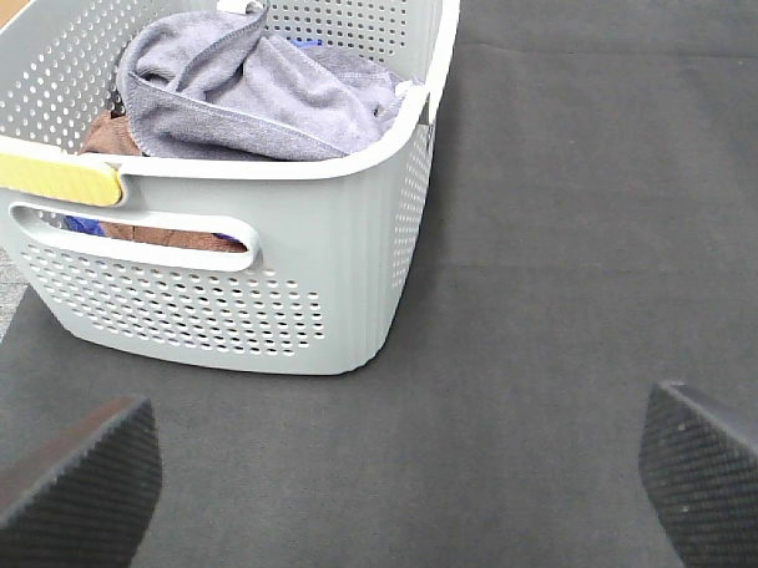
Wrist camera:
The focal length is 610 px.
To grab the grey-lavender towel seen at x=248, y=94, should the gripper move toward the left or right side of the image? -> left
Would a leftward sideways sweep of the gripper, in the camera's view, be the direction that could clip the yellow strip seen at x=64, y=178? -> yes
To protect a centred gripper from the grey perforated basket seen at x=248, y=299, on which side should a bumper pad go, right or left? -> left
